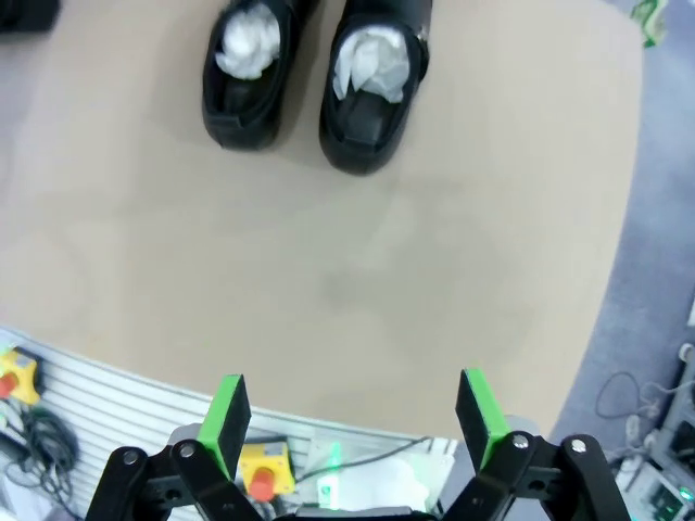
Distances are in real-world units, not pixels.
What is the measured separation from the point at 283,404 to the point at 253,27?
38.9 centimetres

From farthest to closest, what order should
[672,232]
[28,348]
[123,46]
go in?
[672,232]
[28,348]
[123,46]

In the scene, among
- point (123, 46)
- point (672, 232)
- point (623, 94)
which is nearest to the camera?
point (123, 46)

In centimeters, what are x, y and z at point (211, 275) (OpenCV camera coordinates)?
(-14.3, 0.7, 39.8)

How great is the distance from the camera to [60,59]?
33.9 centimetres

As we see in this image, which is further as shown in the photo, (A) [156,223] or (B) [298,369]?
(B) [298,369]

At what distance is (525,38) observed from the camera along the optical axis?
35.9 centimetres

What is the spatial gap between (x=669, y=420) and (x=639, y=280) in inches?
31.66

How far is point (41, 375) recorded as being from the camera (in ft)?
1.81

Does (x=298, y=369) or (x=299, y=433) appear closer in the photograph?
(x=298, y=369)

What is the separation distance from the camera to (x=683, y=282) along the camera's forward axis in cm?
138.2

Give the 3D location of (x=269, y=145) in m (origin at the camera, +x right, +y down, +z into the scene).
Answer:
(-0.077, -0.121, 0.374)

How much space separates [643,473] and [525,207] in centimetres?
215.5

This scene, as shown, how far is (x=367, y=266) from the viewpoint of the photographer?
40.2 cm

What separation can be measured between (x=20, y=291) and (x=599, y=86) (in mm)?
776

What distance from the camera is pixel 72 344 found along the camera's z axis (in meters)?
0.41

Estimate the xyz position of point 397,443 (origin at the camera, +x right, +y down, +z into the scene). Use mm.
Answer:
(79, 273, 573)

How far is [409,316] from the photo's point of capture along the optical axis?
1.358 ft

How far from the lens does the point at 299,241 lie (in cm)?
39.5

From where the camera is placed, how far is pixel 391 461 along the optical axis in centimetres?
56.6

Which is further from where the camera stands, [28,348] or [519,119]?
[28,348]

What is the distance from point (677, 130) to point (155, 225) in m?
2.00

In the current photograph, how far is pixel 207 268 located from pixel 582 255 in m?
0.42
